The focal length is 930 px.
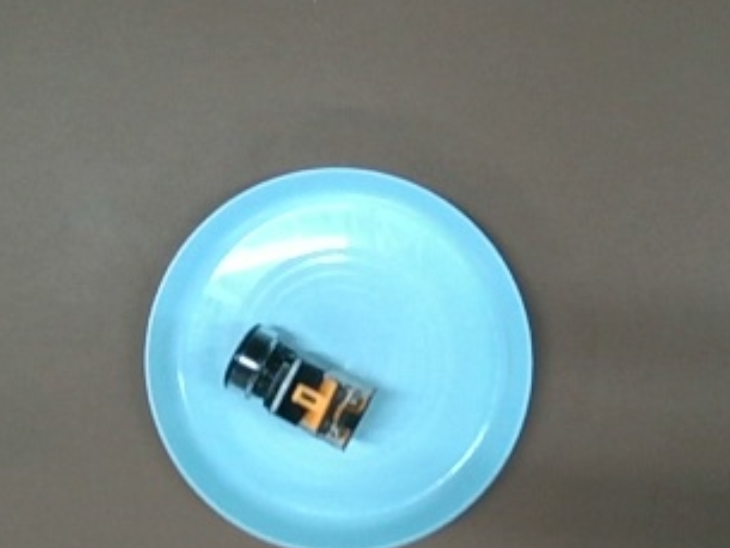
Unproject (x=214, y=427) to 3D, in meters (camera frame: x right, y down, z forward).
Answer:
(-0.075, 0.077, 0.458)

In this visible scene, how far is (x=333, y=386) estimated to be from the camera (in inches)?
16.67

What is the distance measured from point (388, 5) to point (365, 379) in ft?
0.591

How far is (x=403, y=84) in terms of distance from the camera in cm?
45.8

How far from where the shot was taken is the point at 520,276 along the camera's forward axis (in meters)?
0.452

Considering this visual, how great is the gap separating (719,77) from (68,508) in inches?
15.18

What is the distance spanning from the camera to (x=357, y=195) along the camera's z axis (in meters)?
0.450

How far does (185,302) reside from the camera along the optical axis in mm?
458

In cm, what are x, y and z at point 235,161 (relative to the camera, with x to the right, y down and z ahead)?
(-6.3, -5.4, 46.4)

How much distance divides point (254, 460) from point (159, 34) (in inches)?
8.43

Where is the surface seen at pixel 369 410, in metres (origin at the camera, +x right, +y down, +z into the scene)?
(0.002, 0.068, 0.455)

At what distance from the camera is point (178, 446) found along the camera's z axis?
0.449 metres

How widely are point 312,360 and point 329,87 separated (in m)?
0.133

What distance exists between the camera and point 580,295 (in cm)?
45.0

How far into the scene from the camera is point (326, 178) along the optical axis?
445 mm

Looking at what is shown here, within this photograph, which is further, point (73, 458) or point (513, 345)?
point (73, 458)

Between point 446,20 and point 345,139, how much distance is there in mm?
74

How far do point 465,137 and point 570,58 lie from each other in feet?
0.203

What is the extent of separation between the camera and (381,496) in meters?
0.451
